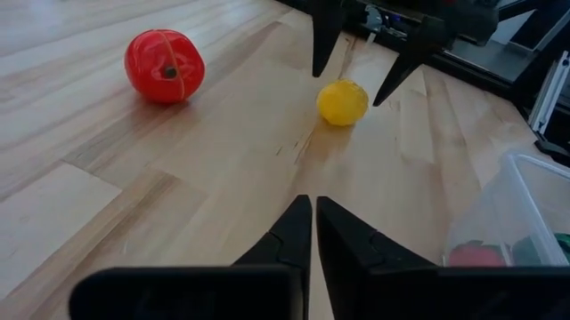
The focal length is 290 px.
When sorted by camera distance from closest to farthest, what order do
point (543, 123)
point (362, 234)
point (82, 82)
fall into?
point (362, 234), point (82, 82), point (543, 123)

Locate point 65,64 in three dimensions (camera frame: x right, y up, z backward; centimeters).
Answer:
(-19.1, 8.5, -24.7)

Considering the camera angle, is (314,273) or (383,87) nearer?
(314,273)

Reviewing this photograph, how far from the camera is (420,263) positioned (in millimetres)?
60

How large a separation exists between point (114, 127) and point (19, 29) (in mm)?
159

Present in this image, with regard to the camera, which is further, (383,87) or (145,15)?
(145,15)

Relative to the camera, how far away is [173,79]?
8.70 inches

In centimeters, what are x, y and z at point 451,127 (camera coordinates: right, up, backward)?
(22.7, 4.9, -39.5)

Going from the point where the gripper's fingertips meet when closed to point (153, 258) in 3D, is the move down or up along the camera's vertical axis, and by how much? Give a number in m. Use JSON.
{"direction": "down", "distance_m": 0.032}

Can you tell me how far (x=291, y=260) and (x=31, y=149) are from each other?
200 millimetres

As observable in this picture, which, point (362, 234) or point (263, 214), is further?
point (263, 214)

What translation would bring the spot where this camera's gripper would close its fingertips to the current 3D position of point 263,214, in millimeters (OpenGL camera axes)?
(-26, -16, -86)

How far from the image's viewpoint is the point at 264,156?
238 millimetres

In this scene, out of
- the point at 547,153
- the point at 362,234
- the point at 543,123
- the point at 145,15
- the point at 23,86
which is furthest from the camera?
the point at 543,123

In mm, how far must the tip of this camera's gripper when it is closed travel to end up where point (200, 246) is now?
88

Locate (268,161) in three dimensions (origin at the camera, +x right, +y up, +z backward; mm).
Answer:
(-15, 1, -235)

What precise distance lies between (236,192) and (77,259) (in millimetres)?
95

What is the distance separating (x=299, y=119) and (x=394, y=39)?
1.300 ft

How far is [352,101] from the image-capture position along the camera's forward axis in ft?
0.91

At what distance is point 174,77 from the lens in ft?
0.73

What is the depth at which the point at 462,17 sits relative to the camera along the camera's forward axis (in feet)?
0.67

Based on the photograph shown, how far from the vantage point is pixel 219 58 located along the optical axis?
33.7 cm

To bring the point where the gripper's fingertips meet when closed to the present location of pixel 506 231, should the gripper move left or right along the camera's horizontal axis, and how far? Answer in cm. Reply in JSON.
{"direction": "right", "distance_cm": 10.7}

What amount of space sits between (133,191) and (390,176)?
214 mm

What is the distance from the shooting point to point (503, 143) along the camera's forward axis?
41.1 centimetres

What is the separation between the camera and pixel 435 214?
250 millimetres

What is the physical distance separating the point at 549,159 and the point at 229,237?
48.3cm
